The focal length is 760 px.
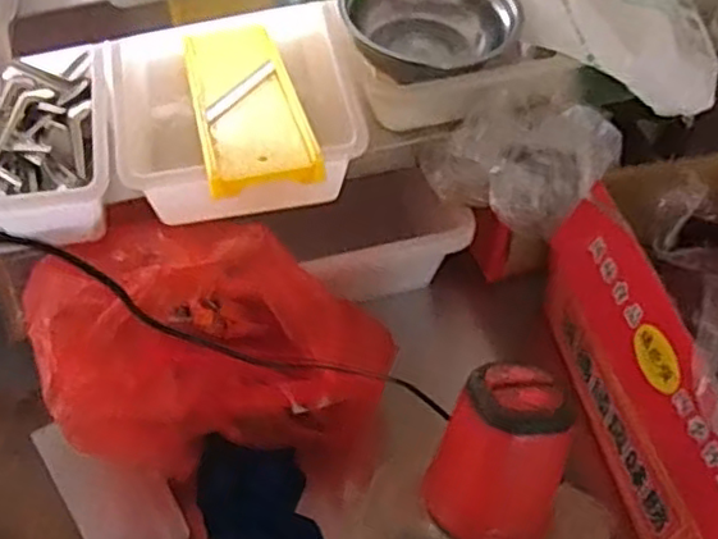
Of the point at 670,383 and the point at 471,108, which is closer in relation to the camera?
the point at 670,383

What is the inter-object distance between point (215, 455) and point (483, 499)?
13.28 inches

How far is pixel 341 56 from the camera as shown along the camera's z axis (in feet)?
2.61

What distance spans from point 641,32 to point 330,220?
43.4 cm

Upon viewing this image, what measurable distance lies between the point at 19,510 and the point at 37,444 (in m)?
0.07

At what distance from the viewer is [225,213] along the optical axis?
789 mm

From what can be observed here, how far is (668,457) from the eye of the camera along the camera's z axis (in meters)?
0.73

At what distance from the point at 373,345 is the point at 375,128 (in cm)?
23.4

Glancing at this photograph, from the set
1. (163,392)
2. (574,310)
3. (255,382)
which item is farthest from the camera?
(574,310)

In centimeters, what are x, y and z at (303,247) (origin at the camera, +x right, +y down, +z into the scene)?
(-7.9, -2.7, 106.4)

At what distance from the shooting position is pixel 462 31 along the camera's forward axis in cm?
82.7

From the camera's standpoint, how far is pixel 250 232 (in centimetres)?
78.9

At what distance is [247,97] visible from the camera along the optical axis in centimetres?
77.6

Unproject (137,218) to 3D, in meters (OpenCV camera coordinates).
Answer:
(-0.236, -0.053, 0.805)

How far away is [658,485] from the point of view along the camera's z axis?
754 mm

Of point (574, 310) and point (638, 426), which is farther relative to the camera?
point (574, 310)

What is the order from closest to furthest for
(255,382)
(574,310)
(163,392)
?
1. (163,392)
2. (255,382)
3. (574,310)

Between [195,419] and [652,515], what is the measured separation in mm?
470

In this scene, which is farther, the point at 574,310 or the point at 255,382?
the point at 574,310

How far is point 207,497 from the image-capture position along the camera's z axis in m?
0.81

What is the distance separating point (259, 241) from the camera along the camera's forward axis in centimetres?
78.2

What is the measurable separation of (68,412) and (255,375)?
7.63 inches

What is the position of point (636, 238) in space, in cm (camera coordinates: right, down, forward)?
(26.0, -2.5, 76.6)
